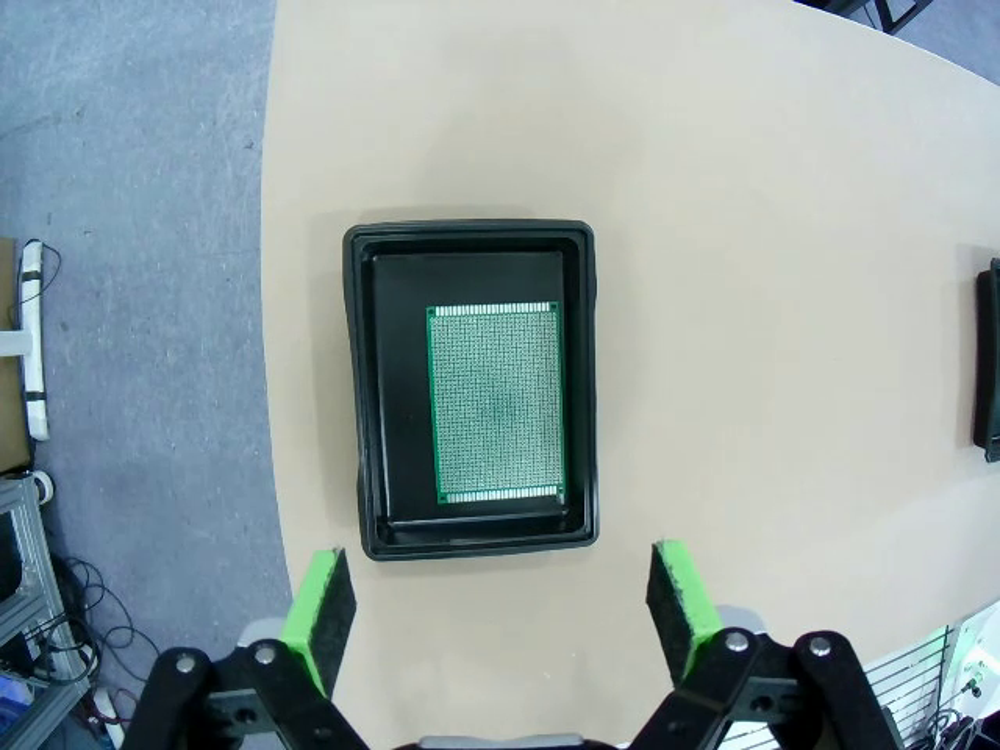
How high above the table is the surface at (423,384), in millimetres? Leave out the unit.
0

